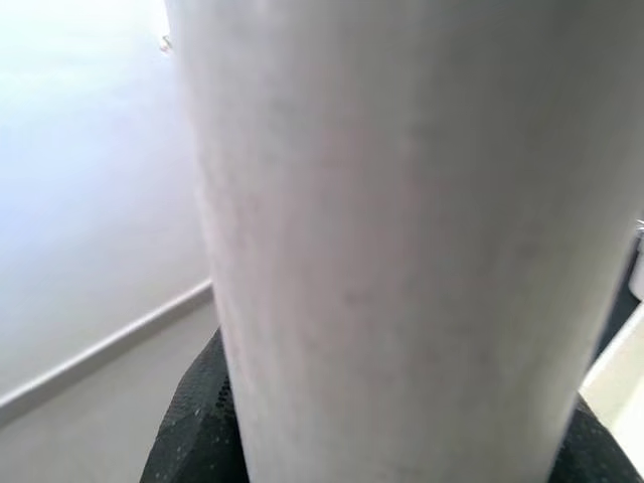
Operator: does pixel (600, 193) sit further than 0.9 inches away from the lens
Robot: Yep.
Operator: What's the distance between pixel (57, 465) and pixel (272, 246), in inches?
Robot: 41.4
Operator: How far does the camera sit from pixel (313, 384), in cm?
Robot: 4.9
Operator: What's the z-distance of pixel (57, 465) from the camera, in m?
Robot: 0.832
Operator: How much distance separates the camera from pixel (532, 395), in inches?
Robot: 2.4
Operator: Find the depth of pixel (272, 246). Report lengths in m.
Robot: 0.049
